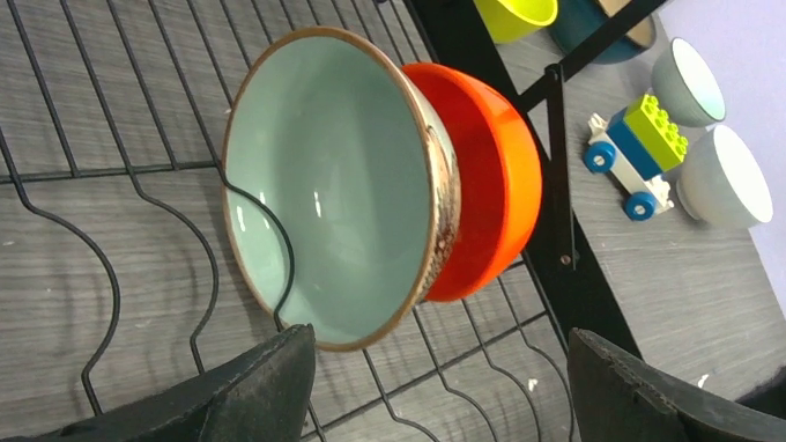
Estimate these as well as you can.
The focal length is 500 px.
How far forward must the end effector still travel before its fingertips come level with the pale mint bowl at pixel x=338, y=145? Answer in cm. The pale mint bowl at pixel x=338, y=145: 10.1 cm.
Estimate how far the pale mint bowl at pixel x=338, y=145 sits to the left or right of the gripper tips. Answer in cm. Something like 4.5 cm left.
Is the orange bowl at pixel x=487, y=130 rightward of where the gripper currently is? Yep.
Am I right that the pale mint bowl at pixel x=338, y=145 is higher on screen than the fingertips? Yep.
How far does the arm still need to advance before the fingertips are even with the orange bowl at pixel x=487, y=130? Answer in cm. 9.6 cm.
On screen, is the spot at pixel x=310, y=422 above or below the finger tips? In the image, the spot at pixel x=310, y=422 is below the finger tips.
